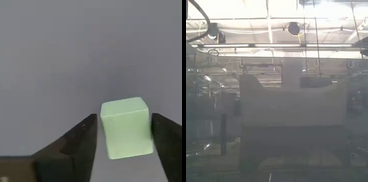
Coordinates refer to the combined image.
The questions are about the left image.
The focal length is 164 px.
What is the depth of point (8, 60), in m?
0.127
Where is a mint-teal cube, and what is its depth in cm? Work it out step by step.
Location: (126, 128)
Edges: (104, 131), (150, 124)
Size in pixels = √((150 - 104)² + (131 - 124)²) = 47 px
Physical size ≈ 2.8 cm
Distance = focal length × physical size / size in pixels = 164 × 2.8 / 47 = 9.8 cm
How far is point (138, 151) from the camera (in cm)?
10.4
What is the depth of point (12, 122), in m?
0.139
